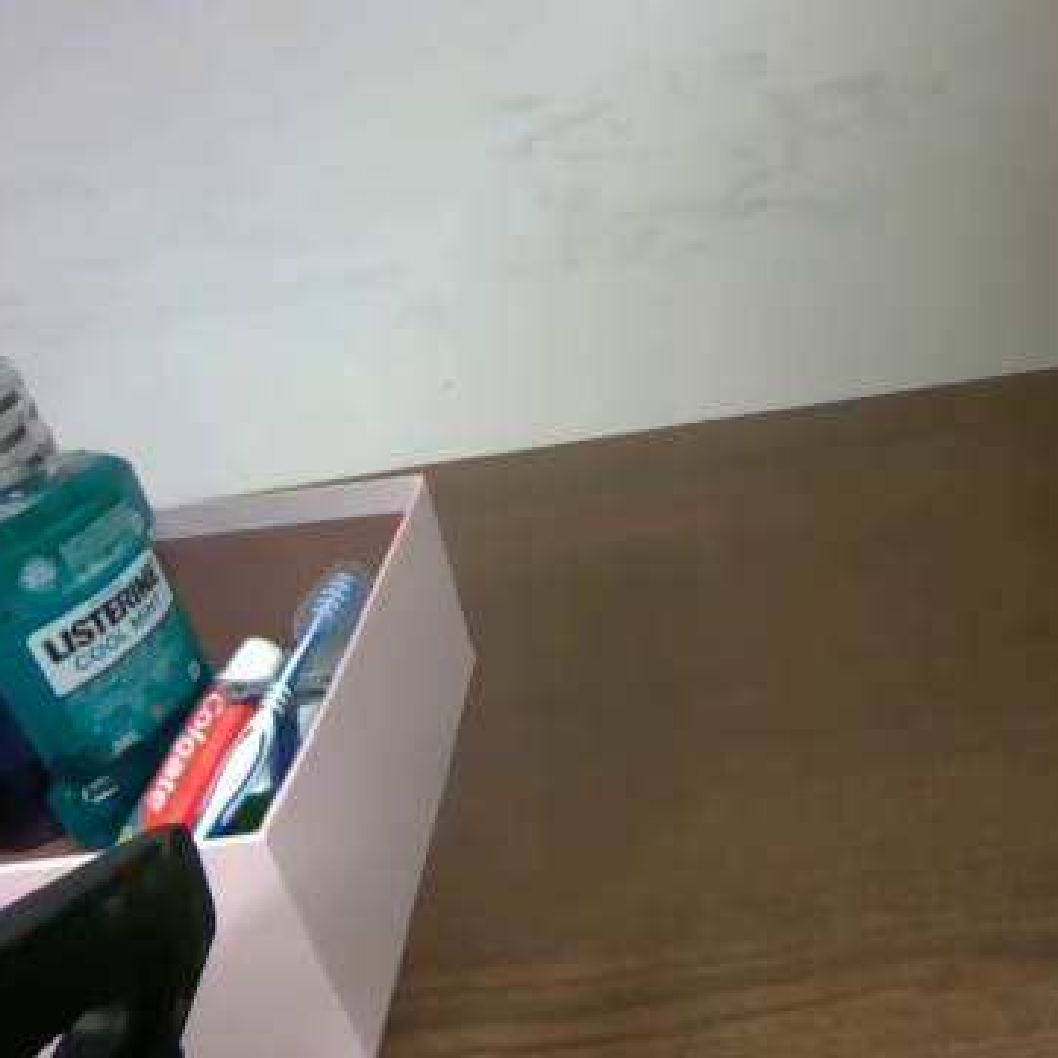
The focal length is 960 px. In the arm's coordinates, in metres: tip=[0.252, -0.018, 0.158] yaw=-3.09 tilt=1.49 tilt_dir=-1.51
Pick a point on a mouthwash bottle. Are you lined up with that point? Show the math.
Mouthwash bottle: at (57, 615)
Where the gripper would land if lowered vertically: below the image
Gap right in the image ≈ -0.210 m
Gap up in the image ≈ 0.189 m
Image right, in the arm's axes = (cos(yaw), sin(yaw)) = (cos(-3.09), sin(-3.09)) = (-0.999, -0.052)
Image up, in the arm's axes = (-sin(yaw), cos(yaw)) = (0.052, -0.999)
Move = gap right × image right + gap up × image up = -0.210 × (-0.999, -0.052) + 0.189 × (0.052, -0.999) = (0.220, -0.178) m
Goal = tip + move = (0.252, -0.018) + (0.220, -0.178) = (0.472, -0.196) m
Distance to move = √(0.220² + (-0.178)²) = 0.283 m
Lined up (within 0.02 m)? 0.283 ≥ 0.02, so no
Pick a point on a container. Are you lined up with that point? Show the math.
Container: at (368, 768)
Where the gripper would land if lowered vertically: below the image
Gap right in the image ≈ -0.106 m
Gap up in the image ≈ 0.153 m
Image right, in the arm's axes = (cos(yaw), sin(yaw)) = (cos(-3.09), sin(-3.09)) = (-0.999, -0.052)
Image up, in the arm's axes = (-sin(yaw), cos(yaw)) = (0.052, -0.999)
Move = gap right × image right + gap up × image up = -0.106 × (-0.999, -0.052) + 0.153 × (0.052, -0.999) = (0.114, -0.147) m
Goal = tip + move = (0.252, -0.018) + (0.114, -0.147) = (0.366, -0.165) m
Distance to move = √(0.114² + (-0.147)²) = 0.186 m
Lined up (within 0.02 m)? 0.186 ≥ 0.02, so no
